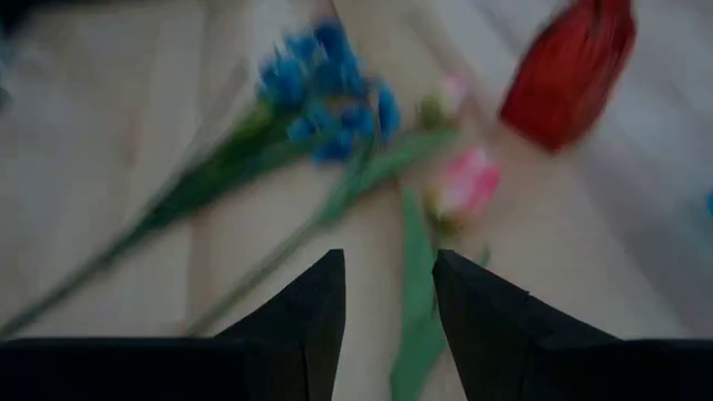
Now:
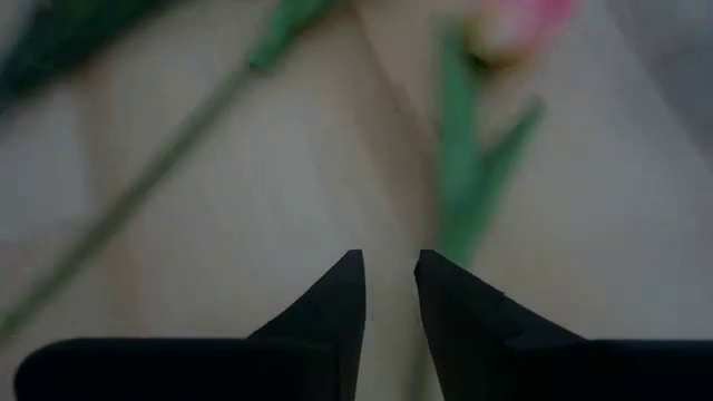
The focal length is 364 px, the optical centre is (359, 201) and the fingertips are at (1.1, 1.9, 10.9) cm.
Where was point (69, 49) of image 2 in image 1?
[199, 200]
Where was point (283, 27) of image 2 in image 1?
[343, 196]
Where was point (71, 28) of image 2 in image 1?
[204, 186]
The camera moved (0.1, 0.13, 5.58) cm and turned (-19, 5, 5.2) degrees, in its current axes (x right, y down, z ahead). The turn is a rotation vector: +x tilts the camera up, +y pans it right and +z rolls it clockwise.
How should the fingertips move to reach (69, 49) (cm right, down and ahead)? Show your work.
In image 1: (199, 200)
Lens distortion: small
With the camera's turn undone = (199, 200) rotated by (19, -5, -5.2) degrees = (144, 90)
Disparity in x = 144 - 69 = 75 px
Pixels from centre = 144 - 359 = -215 px
Depth = (focal length · move right - pixels from centre · move ahead) / disparity = (364 · 0.1 - (-215) · 5.58) / 75 = (36.4 - (-1199.7)) / 75 = 1236.1 / 75 = 16.5 cm
Right of the camera ≈ -13.3 cm
Down from the camera ≈ -7.0 cm
Offset = (right, down, depth) - fingertips = (-13.3, -7.0, 16.5) - (1.1, 1.9, 10.9) = (-14.4, -8.9, 5.6) cm
Is that point where the fingertips would close? no
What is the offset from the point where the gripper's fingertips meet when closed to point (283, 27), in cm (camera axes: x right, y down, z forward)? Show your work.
In image 1: (343, 196)
Lens distortion: small
With the camera's turn undone = (343, 196) rotated by (19, -5, -5.2) degrees = (303, 73)
Disparity in y = 73 - 27 = 46 px
Pixels from centre = 73 - 201 = -128 px
Depth = (focal length · move down - pixels from centre · move ahead) / disparity = (364 · 0.13 - (-128) · 5.58) / 46 = (47.32 - (-714.24)) / 46 = 761.56 / 46 = 16.6 cm
Right of the camera = (x - centre x) · depth / focal length = (283 - 359) · 16.6 / 364 = -3.5 cm
Down from the camera = (y - centre y) · depth / focal length = (27 - 201) · 16.6 / 364 = -7.9 cm
Offset = (right, down, depth) - fingertips = (-3.5, -7.9, 16.6) - (1.1, 1.9, 10.9) = (-4.6, -9.8, 5.7) cm
Is that point where the fingertips would close? no
